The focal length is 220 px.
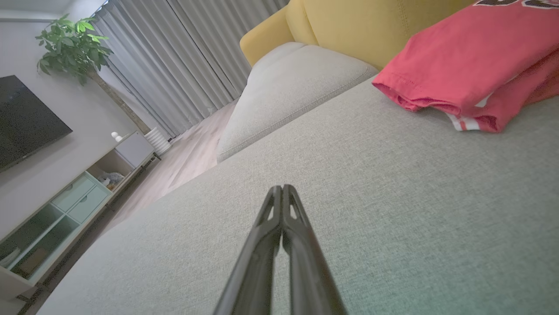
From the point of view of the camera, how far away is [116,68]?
3323 millimetres

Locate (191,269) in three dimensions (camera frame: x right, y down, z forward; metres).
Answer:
(-0.097, 0.104, 0.235)

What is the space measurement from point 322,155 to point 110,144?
11.106 feet

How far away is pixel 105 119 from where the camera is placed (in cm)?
285.7

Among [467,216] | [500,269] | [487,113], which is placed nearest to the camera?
[500,269]

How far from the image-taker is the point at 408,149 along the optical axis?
204 mm

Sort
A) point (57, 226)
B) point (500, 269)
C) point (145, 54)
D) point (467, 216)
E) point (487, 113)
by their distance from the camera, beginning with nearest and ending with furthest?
point (500, 269) < point (467, 216) < point (487, 113) < point (57, 226) < point (145, 54)

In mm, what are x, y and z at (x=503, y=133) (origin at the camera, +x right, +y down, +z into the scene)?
(182, -34, 168)

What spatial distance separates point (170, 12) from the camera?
2970 mm

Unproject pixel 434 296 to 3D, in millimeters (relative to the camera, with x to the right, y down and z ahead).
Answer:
(90, 72, 122)

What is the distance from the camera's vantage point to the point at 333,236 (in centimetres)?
17.9

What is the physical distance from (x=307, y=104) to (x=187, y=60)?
3.50 metres

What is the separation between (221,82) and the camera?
138.28 inches

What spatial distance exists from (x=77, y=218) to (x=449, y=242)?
2486 mm

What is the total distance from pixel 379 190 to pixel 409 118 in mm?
109

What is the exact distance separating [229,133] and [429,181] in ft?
2.04

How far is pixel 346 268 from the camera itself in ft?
0.51

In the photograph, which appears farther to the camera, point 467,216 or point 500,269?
point 467,216

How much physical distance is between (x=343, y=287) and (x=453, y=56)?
0.24 meters

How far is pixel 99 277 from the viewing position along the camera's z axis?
34.4 centimetres

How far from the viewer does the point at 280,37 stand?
2.42 m

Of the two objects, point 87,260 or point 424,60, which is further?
point 87,260

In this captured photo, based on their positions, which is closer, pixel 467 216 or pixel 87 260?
pixel 467 216
